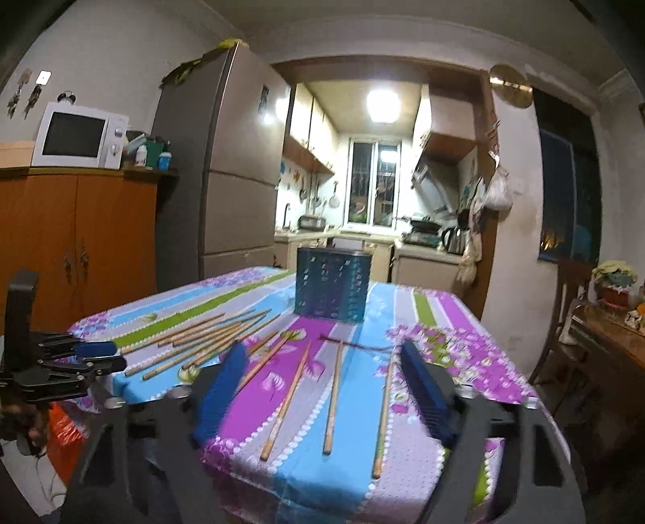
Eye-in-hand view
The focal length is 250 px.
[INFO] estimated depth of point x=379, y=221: 3.59 metres.
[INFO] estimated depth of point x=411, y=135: 3.02 metres.
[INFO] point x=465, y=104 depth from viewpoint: 1.29 metres.
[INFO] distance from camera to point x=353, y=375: 0.31 metres.
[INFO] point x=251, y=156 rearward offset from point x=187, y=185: 0.16 metres.
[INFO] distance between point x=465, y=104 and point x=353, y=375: 1.99 metres.
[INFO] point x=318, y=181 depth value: 3.55 metres.
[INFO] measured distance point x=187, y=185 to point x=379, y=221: 3.06 metres.
